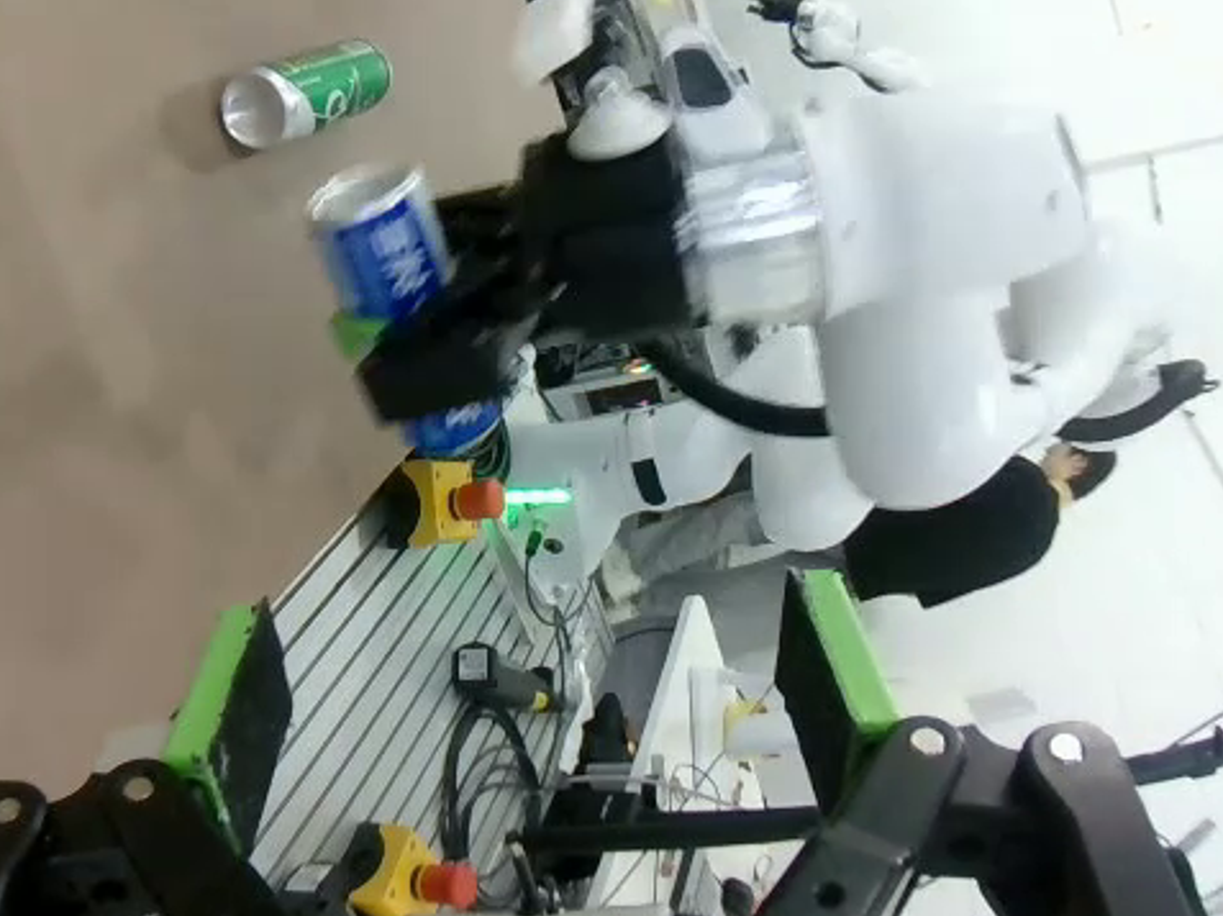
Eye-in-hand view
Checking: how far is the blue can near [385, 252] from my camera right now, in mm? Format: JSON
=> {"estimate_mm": 381}
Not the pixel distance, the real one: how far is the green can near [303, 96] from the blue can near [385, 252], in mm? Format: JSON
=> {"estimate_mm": 185}
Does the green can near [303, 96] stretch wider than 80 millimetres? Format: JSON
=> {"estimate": false}
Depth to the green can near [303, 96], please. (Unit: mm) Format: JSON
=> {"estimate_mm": 516}
